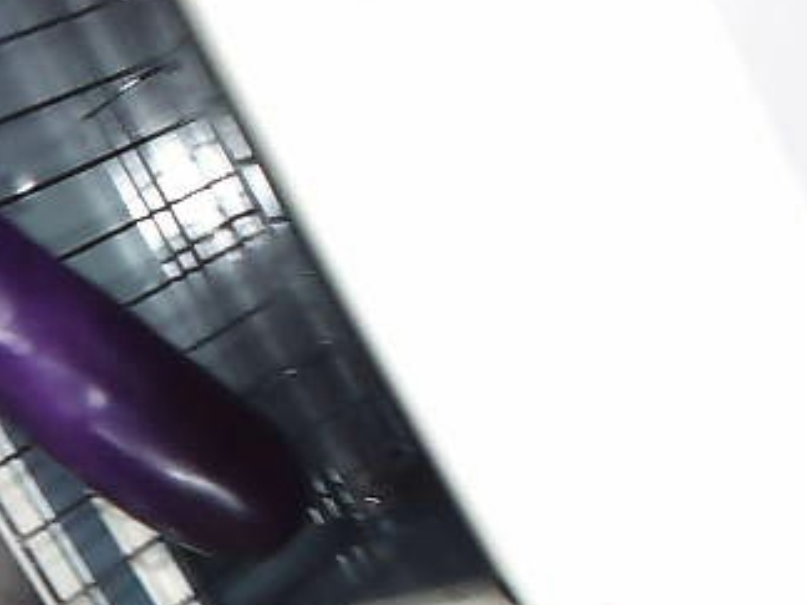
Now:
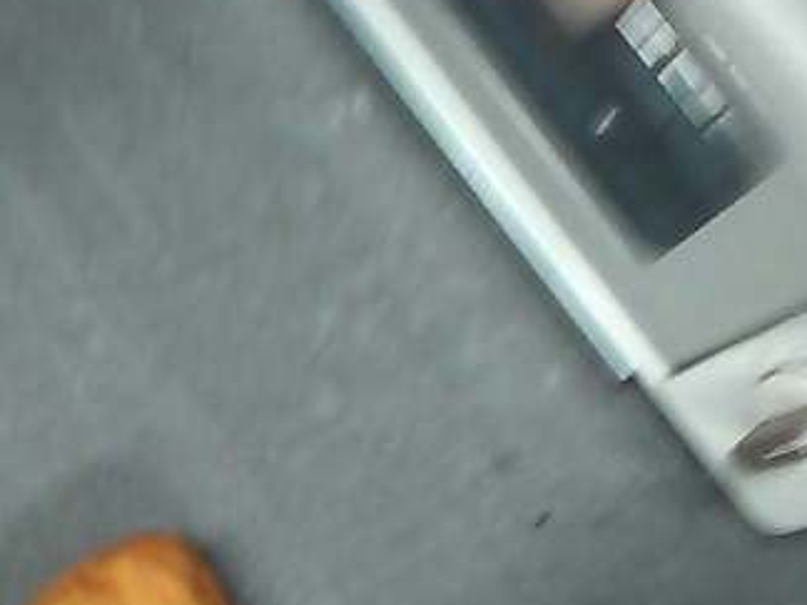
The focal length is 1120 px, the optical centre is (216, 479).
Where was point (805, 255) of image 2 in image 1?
out of view
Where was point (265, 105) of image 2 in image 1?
out of view
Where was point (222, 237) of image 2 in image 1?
out of view
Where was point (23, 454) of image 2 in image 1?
out of view
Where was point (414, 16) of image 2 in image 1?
out of view
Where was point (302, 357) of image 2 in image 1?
out of view
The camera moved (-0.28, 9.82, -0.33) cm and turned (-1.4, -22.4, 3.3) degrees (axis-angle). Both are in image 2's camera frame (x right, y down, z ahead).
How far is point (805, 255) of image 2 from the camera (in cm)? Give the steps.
Same point in image 1: out of view, so can't triangulate
Estimated depth ~ 30.9 cm
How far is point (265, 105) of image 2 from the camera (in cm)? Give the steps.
Same point in image 1: out of view, so can't triangulate
Estimated depth ~ 41.4 cm
